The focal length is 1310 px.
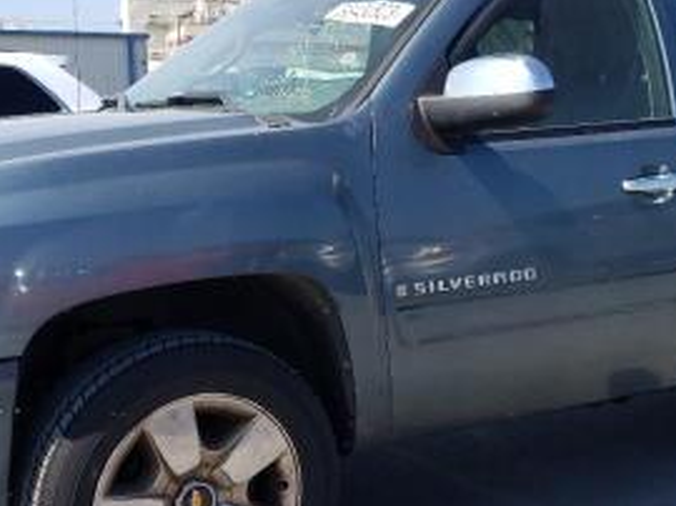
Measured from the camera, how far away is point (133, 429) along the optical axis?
3245 millimetres

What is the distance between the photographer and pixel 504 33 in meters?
3.99

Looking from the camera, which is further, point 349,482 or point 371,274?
point 349,482

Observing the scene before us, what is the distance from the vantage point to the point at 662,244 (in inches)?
160

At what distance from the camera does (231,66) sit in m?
4.31

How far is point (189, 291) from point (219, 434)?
0.39 metres

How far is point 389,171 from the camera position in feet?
11.8

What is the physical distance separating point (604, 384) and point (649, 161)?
71 centimetres

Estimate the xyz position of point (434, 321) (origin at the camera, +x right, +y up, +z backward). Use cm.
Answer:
(27, -19, -367)

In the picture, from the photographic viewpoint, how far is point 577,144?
395 centimetres

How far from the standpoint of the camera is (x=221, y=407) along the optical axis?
11.1 feet

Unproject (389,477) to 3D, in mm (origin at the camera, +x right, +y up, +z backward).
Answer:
(197, -862, -5019)

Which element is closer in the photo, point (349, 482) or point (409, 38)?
point (409, 38)

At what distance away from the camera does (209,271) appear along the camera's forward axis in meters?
3.31

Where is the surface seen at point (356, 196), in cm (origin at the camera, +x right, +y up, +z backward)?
(5, 15, -354)

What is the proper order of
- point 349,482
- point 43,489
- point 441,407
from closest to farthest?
point 43,489
point 441,407
point 349,482

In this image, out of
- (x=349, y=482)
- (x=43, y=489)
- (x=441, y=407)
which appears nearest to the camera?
(x=43, y=489)

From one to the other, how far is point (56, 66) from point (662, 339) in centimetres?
600

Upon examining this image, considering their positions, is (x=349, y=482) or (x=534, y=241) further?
(x=349, y=482)

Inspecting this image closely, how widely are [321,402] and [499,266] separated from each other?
25.0 inches

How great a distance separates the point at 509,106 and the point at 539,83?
0.10 meters

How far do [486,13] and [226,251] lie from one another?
1169mm

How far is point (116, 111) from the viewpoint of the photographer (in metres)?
4.27
